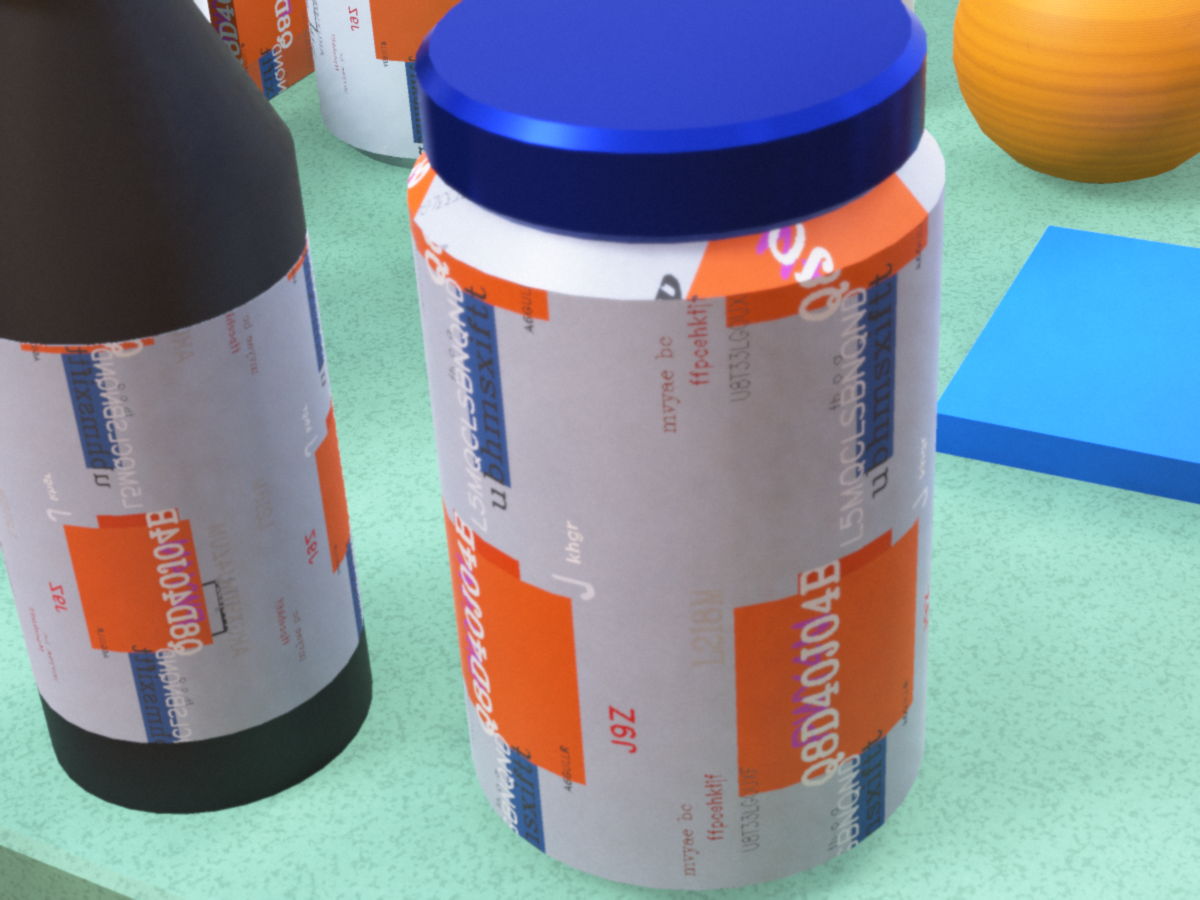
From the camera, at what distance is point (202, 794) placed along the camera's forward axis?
334 millimetres

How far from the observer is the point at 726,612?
0.280 metres

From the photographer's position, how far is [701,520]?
0.892 feet

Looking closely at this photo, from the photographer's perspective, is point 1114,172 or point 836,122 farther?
point 1114,172

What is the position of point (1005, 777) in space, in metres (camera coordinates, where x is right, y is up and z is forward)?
(0.064, -0.052, 0.333)

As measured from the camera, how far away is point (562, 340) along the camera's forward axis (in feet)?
0.857

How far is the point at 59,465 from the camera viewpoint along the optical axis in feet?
0.989

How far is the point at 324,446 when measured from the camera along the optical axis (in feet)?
1.062

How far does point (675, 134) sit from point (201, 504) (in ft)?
0.327

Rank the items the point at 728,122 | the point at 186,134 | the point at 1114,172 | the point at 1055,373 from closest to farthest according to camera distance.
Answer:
the point at 728,122 < the point at 186,134 < the point at 1055,373 < the point at 1114,172

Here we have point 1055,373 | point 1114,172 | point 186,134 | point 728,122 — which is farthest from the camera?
point 1114,172

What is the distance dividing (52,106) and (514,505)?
0.081m

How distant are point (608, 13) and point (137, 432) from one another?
8.8 cm

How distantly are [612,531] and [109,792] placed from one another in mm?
111

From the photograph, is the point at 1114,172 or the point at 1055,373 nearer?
the point at 1055,373

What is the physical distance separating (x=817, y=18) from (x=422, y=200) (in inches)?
2.23

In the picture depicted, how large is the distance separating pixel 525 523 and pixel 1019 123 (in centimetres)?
24.2

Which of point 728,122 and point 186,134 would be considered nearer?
point 728,122

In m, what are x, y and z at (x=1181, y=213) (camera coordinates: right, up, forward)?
(0.135, 0.055, 0.490)

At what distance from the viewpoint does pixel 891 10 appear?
0.902 ft

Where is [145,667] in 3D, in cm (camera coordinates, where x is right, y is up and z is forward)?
(-6.9, -3.3, 32.0)

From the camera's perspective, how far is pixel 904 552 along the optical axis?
29.4cm

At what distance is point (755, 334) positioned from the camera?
258 mm
